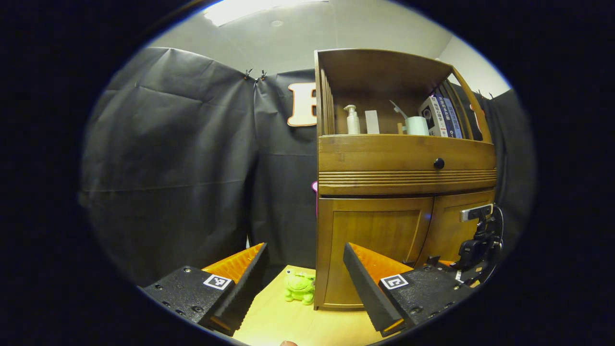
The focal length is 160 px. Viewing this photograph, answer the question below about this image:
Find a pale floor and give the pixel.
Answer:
[283,321]

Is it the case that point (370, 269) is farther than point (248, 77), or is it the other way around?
point (248, 77)

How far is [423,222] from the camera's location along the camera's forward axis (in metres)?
0.271

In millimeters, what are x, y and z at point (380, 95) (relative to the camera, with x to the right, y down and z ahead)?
(379, -461, 630)

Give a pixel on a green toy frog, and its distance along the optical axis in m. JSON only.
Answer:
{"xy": [300, 287], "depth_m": 0.443}

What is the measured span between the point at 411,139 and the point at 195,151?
0.656m

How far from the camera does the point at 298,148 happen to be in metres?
0.770

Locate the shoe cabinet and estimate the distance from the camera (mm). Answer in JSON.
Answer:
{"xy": [405, 192], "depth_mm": 276}

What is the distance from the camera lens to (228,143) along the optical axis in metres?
0.588

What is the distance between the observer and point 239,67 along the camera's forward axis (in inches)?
32.10

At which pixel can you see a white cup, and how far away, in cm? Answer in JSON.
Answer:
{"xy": [416, 125], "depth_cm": 38.5}

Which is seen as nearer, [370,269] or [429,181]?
[370,269]

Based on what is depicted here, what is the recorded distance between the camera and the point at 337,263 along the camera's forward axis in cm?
33.4

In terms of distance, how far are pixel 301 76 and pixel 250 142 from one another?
58.6 centimetres

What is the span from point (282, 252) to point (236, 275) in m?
0.837

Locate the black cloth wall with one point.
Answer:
[173,164]

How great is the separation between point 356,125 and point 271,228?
0.691m

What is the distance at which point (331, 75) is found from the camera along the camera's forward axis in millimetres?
556

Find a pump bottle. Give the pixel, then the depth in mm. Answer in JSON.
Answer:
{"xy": [353, 120], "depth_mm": 540}

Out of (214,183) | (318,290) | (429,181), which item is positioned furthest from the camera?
(214,183)

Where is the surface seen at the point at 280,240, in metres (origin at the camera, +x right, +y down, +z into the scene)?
(-0.148, 0.416, 0.783)

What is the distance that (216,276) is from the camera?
63mm

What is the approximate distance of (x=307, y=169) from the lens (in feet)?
2.484
